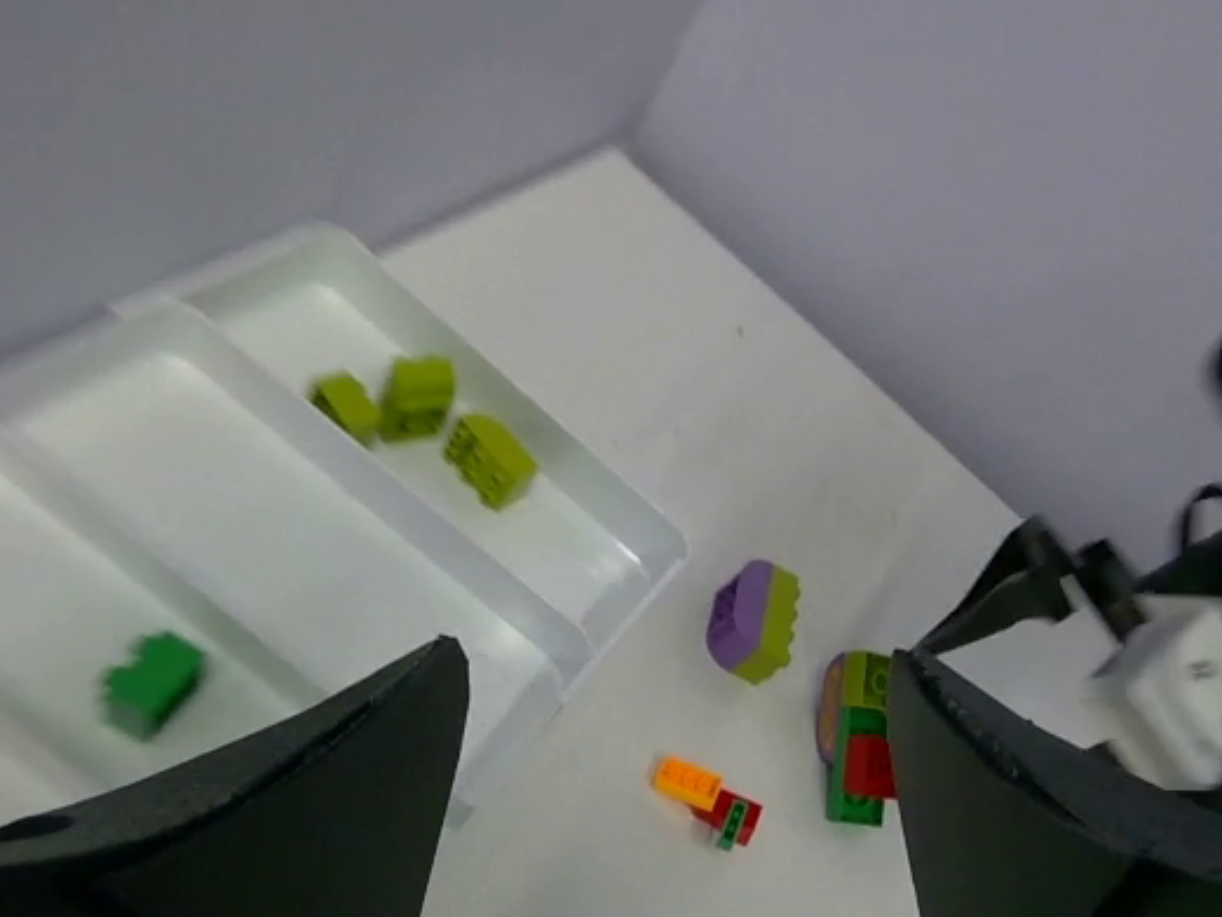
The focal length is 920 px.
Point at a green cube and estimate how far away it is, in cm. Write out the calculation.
Position in the image: (486, 453)
Edge pixels: (459, 422), (520, 494)
Apparent span = sqrt((520 - 459)^2 + (494 - 422)^2) = 94 px
Actual span ≈ 5.0 cm
Depth = focal length * actual span / apparent span = 920 * 5.0 / 94 = 48.9 cm
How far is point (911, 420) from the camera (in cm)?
77.1
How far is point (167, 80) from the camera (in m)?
0.34
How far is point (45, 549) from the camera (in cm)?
37.7
